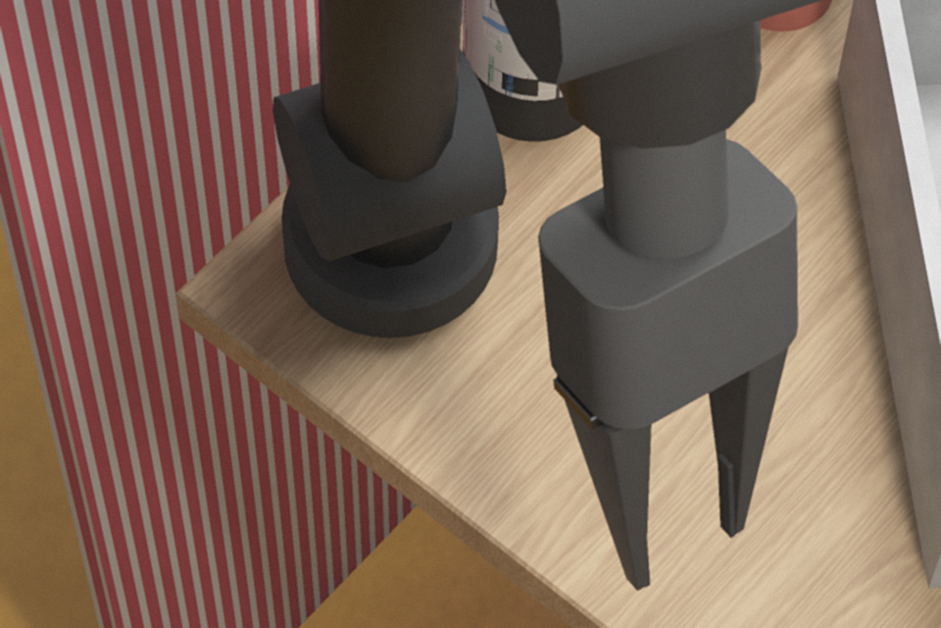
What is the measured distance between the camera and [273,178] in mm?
1837

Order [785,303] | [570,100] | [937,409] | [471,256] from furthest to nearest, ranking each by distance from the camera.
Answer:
[471,256], [937,409], [785,303], [570,100]

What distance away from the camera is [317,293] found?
4.998ft

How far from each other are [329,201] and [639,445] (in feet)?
1.348

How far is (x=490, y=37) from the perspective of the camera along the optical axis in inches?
60.20

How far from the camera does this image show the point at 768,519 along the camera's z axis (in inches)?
58.75

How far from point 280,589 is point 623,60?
1.446 m

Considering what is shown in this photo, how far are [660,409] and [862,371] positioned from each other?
51.7cm

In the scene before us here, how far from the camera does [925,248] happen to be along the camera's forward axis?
1.429 m

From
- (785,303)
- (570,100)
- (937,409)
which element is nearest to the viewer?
(570,100)

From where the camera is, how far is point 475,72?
5.150ft

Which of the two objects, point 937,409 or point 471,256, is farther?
point 471,256

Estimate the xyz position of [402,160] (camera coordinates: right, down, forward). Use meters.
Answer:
(-0.032, -0.072, 1.428)

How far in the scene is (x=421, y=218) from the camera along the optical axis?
4.805ft

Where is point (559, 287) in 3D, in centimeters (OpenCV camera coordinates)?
(3.0, -0.9, 101.4)

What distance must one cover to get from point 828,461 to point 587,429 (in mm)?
464

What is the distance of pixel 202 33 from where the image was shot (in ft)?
5.397

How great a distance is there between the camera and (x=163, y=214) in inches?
68.64

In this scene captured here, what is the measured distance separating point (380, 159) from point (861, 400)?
0.284 metres

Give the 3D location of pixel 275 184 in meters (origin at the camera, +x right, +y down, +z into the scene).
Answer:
(-0.119, -0.079, 1.846)

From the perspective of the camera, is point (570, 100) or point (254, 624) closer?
point (570, 100)

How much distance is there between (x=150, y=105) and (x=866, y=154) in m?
0.390

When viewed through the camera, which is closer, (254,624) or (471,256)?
(471,256)
